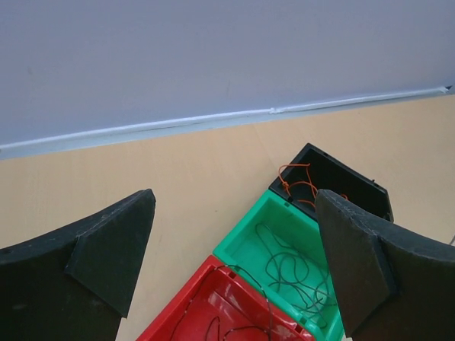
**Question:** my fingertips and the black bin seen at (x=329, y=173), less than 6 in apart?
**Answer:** no

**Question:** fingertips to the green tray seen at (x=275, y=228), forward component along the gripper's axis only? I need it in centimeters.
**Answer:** approx. 11.8 cm

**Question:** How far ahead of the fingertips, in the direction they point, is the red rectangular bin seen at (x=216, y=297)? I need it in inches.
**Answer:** approx. 0.9 in

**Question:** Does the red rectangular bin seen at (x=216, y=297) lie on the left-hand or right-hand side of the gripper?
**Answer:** left

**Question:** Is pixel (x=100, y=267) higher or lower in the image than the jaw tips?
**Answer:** lower

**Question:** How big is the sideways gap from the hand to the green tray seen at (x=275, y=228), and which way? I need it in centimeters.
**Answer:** right: 4.9 cm

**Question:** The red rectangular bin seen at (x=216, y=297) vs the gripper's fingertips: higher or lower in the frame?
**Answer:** lower

